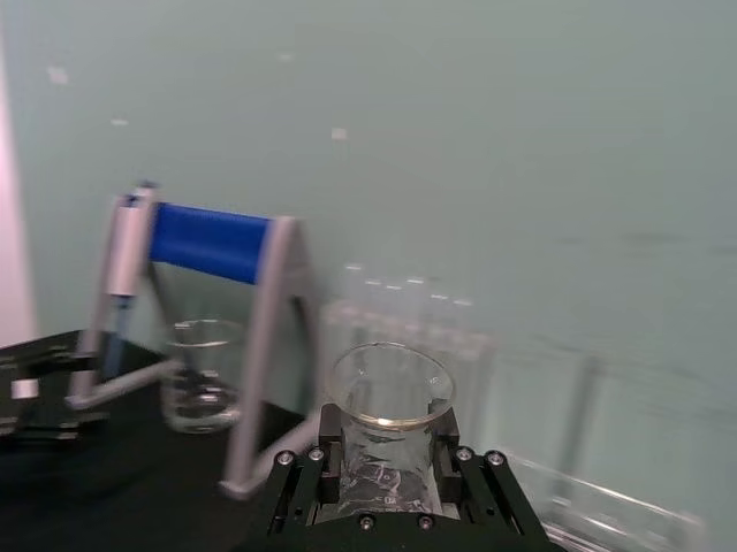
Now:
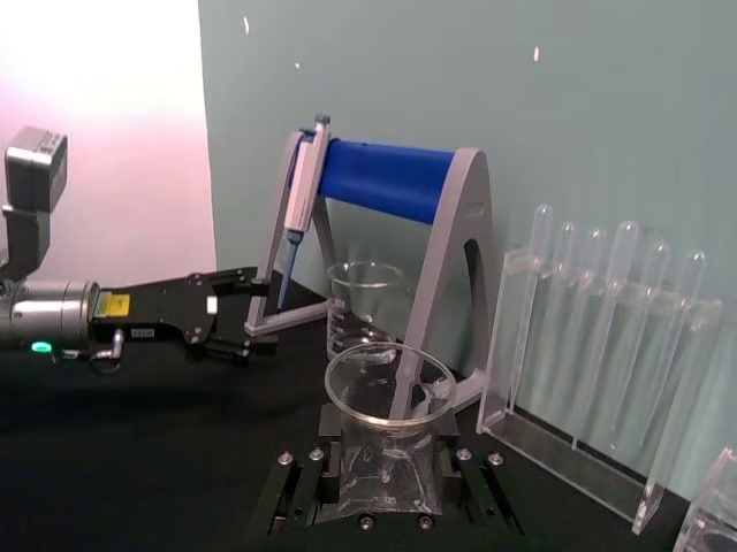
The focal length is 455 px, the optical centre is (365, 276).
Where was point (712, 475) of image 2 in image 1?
hidden
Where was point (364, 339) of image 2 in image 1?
[208, 396]
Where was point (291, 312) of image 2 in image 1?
[125, 377]
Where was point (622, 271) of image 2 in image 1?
[414, 317]
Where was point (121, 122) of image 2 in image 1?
out of view
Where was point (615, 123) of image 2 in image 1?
[403, 194]
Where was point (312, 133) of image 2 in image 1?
[137, 198]
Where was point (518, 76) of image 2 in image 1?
[326, 152]
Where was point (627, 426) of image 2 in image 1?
hidden
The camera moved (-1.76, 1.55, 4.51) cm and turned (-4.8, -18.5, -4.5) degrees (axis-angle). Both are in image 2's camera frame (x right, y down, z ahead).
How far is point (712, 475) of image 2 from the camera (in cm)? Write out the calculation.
In image 1: hidden, so can't triangulate
Depth ≈ 33.3 cm
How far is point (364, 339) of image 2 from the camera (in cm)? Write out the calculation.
In image 1: (208, 396)
Lens distortion: small
With the camera's turn undone = (208, 396) rotated by (4.8, 18.5, 4.5) degrees = (355, 344)
Shift in x = 355 − 364 = -9 px, too small to triangulate
Depth ≈ 52.6 cm
